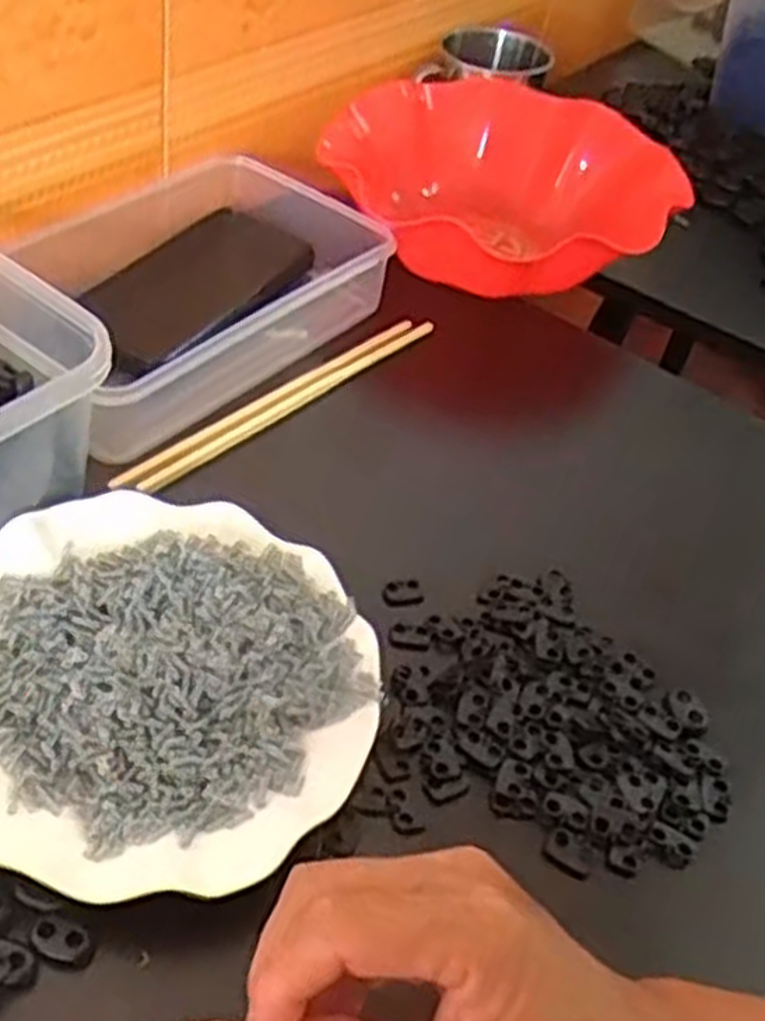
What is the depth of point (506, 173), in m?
0.668
